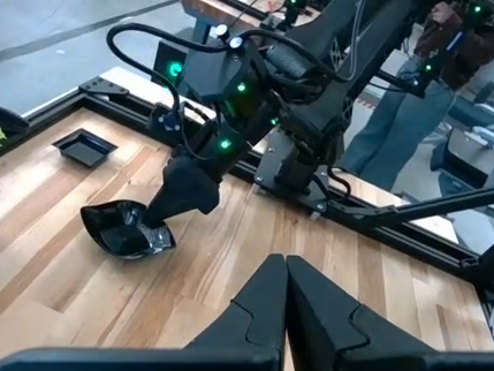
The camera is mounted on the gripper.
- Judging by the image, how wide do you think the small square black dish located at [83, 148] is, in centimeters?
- 6.4 cm
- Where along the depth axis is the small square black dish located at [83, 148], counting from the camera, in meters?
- 0.521 m
